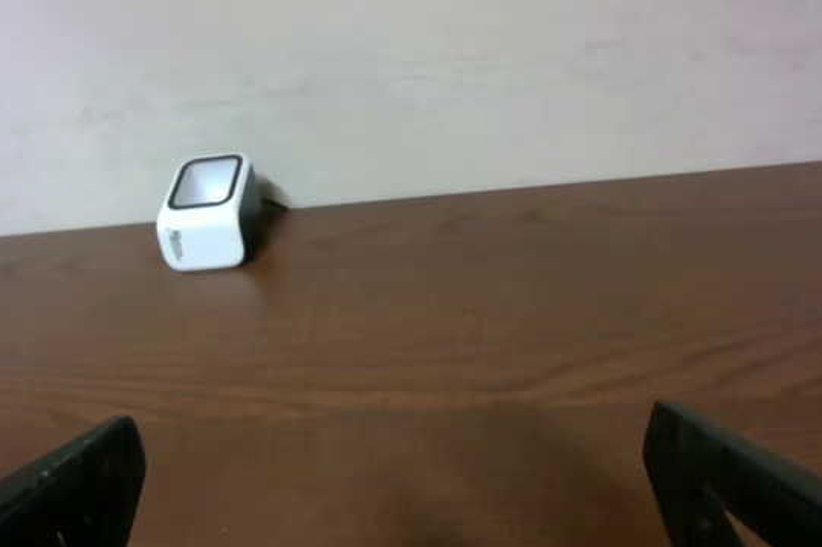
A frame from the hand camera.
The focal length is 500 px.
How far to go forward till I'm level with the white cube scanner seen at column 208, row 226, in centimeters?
37.7 cm
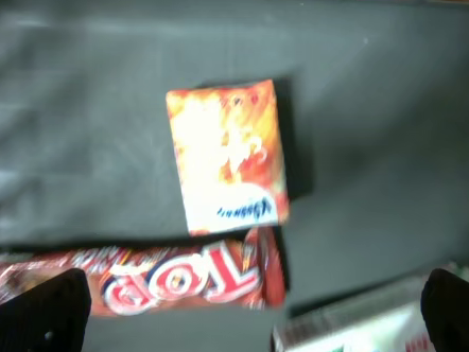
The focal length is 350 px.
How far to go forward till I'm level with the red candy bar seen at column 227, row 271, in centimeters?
7.2 cm
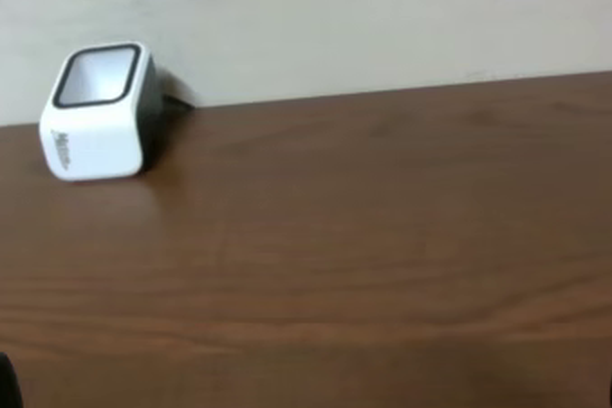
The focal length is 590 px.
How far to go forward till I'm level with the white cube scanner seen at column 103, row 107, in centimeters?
39.0 cm
